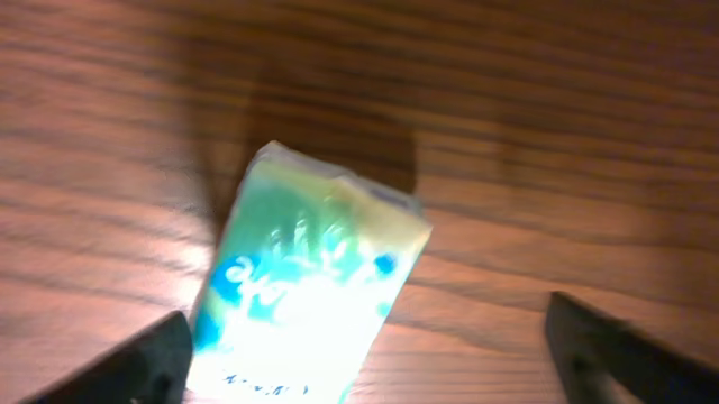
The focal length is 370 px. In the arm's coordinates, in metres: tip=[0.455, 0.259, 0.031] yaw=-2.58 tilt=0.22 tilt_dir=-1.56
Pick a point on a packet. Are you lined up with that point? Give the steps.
Packet: at (326, 237)
Spot straight below the gripper: (353, 324)
Error right in the image ≈ -0.006 m
Error up in the image ≈ 0.025 m
Image right, in the arm's axes = (cos(yaw), sin(yaw)) = (cos(-2.58), sin(-2.58)) = (-0.846, -0.533)
Image up, in the arm's axes = (-sin(yaw), cos(yaw)) = (0.533, -0.846)
Move = error right × image right + error up × image up = -0.006 × (-0.846, -0.533) + 0.025 × (0.533, -0.846) = (0.018, -0.018) m
Goal = tip + move = (0.455, 0.259) + (0.018, -0.018) = (0.473, 0.241) m
Length of the move = √(0.018² + (-0.018)²) = 0.025 m
Lined up (within 0.02 m)? 0.025 ≥ 0.02, so no
